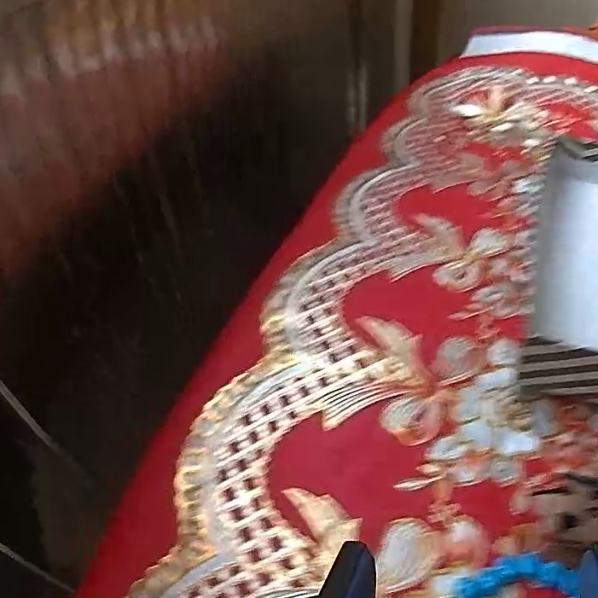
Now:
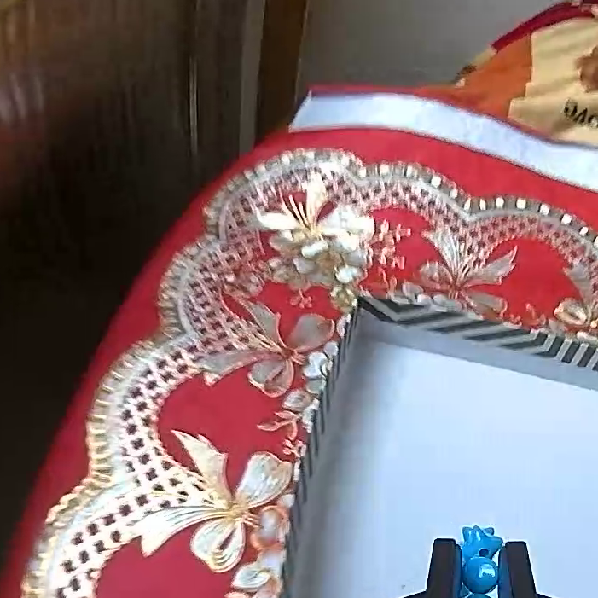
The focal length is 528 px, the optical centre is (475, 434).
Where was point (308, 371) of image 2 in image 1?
[516, 189]
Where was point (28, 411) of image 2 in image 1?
[228, 264]
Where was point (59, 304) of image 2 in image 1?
[262, 182]
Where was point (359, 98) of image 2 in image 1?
[518, 34]
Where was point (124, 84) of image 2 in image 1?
[315, 19]
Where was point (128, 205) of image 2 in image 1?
[315, 120]
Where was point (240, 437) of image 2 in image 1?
[468, 219]
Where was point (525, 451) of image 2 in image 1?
out of view
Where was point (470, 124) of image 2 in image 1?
out of view
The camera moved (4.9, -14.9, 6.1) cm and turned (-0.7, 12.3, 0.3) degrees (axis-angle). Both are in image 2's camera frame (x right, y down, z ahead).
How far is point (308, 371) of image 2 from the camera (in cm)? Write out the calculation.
Same point in image 1: (516, 189)
Lens distortion: too large to triangulate
Estimated depth: about 29.4 cm
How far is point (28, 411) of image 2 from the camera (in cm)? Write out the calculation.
Same point in image 1: (228, 264)
Lens distortion: too large to triangulate
Estimated depth: about 32.7 cm
